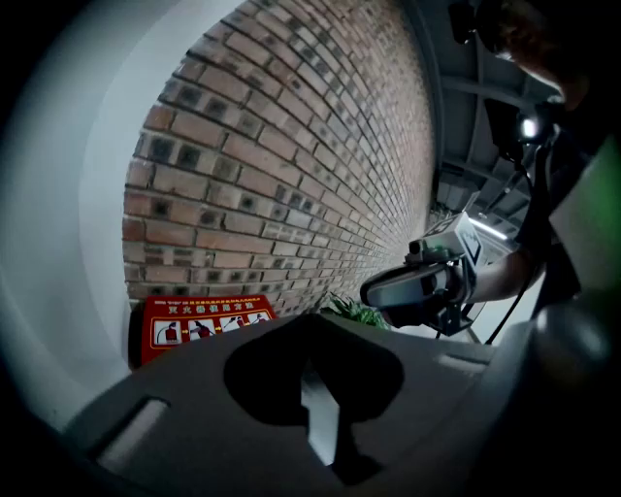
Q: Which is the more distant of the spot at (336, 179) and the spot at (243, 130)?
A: spot at (336, 179)
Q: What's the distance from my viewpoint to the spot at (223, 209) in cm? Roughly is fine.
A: 34
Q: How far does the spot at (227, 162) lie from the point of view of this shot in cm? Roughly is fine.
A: 29
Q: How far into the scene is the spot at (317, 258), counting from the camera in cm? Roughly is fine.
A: 75
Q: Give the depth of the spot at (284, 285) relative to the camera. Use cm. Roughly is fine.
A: 67
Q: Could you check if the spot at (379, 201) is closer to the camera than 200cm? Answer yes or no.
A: Yes.
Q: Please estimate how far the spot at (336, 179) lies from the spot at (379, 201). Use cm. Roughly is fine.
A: 55
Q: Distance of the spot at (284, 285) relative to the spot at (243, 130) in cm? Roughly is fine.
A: 61
